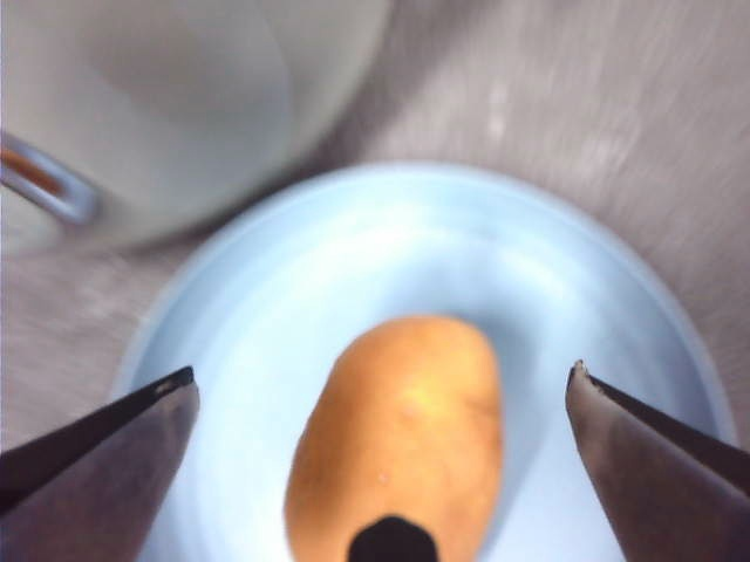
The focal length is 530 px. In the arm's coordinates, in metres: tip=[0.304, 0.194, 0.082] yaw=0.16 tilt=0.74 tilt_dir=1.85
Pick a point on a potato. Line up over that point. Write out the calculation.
Potato: at (404, 439)
Spot straight below the gripper: (388, 388)
Gap right in the picture: about 0.005 m
Gap up in the picture: about -0.014 m
Picture right, in the arm's axes = (cos(yaw), sin(yaw)) = (cos(0.16), sin(0.16)) = (0.987, 0.159)
Picture up, in the arm's axes = (-sin(yaw), cos(yaw)) = (-0.159, 0.987)
Move = gap right * picture right + gap up * picture up = 0.005 * (0.987, 0.159) + (-0.014) * (-0.159, 0.987) = (0.007, -0.013) m
Target = tip + move = (0.304, 0.194) + (0.007, -0.013) = (0.311, 0.181) m
Distance to move = sqrt(0.007^2 + (-0.013)^2) = 0.015 m
Lined up to begin with (within 0.02 m)? 0.015 < 0.02, so yes
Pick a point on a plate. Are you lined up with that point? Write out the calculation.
Plate: at (236, 340)
Spot straight below the gripper: (388, 388)
Gap right in the picture: about -0.064 m
Gap up in the picture: about 0.028 m
Picture right, in the arm's axes = (cos(yaw), sin(yaw)) = (cos(0.16), sin(0.16)) = (0.987, 0.159)
Picture up, in the arm's axes = (-sin(yaw), cos(yaw)) = (-0.159, 0.987)
Move = gap right * picture right + gap up * picture up = -0.064 * (0.987, 0.159) + 0.028 * (-0.159, 0.987) = (-0.068, 0.017) m
Target = tip + move = (0.304, 0.194) + (-0.068, 0.017) = (0.236, 0.211) m
Distance to move = sqrt((-0.068)^2 + 0.017^2) = 0.070 m
Lined up (within 0.02 m)? 0.070 >= 0.02, so no
